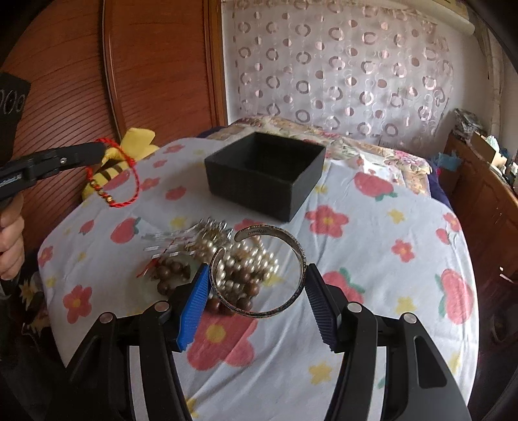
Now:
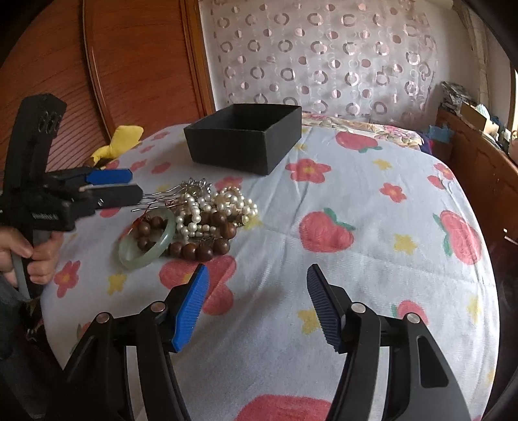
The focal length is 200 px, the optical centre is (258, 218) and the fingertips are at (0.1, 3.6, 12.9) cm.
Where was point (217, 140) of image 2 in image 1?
[241, 180]
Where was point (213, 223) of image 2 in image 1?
[237, 280]
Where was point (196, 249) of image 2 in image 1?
[220, 304]
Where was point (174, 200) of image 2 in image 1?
[194, 245]
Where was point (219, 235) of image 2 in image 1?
[242, 293]
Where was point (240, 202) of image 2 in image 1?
[263, 258]
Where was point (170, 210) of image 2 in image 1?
[191, 256]
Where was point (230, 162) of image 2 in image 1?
[252, 203]
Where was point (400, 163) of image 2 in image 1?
[413, 213]
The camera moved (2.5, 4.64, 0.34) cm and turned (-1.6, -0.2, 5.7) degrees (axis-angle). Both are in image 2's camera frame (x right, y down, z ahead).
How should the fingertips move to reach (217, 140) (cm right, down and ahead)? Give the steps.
In image 1: (241, 180)
Lens distortion: too large to triangulate
Depth by eye ≈ 22.9 cm
Right of the camera ≈ -5.1 cm
Down from the camera ≈ -9.6 cm
From the fingertips = (right, down, depth) - fingertips = (-5.1, -9.6, 22.9) - (0.1, 3.6, 12.9) = (-5.2, -13.2, 10.0) cm
Between the fingers? no
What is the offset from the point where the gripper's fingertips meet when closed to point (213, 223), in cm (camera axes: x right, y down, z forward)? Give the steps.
In image 1: (237, 280)
Lens distortion: small
Without the rotation = (237, 280) rotated by (1.6, 0.2, -5.7) degrees = (244, 276)
Parallax in y = 276 - 223 = 53 px
Pixels from centre = 276 - 218 = 58 px
Depth = (focal length × move down - pixels from centre × move ahead) / parallax = (200 × 4.64 - 58 × 0.34) / 53 = (928 - 19.72) / 53 = 908.28 / 53 = 17.1 cm
Right of the camera = (x - centre x) × depth / focal length = (213 - 258) × 17.1 / 200 = -3.8 cm
Down from the camera = (y - centre y) × depth / focal length = (223 - 218) × 17.1 / 200 = 0.4 cm
From the fingertips = (right, down, depth) - fingertips = (-3.8, 0.4, 17.1) - (0.1, 3.6, 12.9) = (-3.9, -3.2, 4.2) cm
Between the fingers? no
